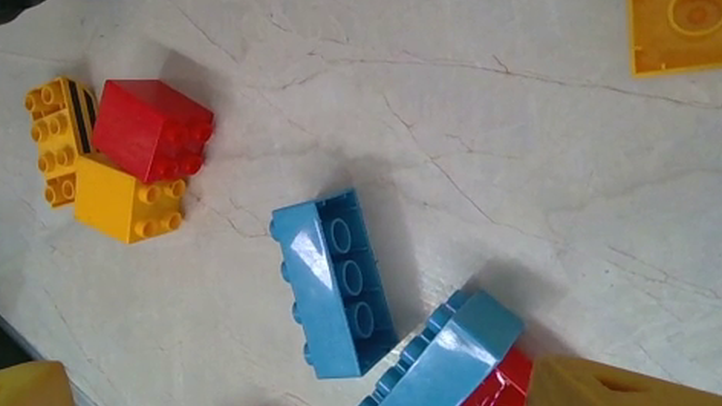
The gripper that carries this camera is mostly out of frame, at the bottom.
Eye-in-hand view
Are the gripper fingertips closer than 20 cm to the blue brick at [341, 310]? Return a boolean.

True

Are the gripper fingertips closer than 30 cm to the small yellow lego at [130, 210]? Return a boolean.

True

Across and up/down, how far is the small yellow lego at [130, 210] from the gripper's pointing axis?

Left by 7.1 cm and down by 6.0 cm

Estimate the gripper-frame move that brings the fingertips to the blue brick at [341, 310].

Right by 1.7 cm, down by 6.5 cm and forward by 9.8 cm

